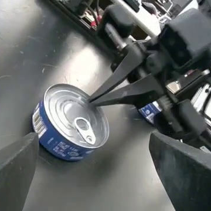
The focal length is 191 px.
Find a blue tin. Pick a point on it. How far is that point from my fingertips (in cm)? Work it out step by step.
Where the fingertips would meet: pixel (95, 140), depth ≈ 11.0 cm
Blue tin: pixel (71, 124), depth ≈ 19.4 cm
Ahead = object depth - fingertip depth = 19.4 - 11.0 = 8.4 cm
Right of the fingertips ≈ -1.7 cm
Down from the fingertips ≈ -0.2 cm
Straight-line distance = √(ahead² + right² + down²) = √(8.4² + (-1.7)² + (-0.2)²) = 8.6 cm
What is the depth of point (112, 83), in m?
0.226
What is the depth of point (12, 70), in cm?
24.1
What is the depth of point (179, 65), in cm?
21.2
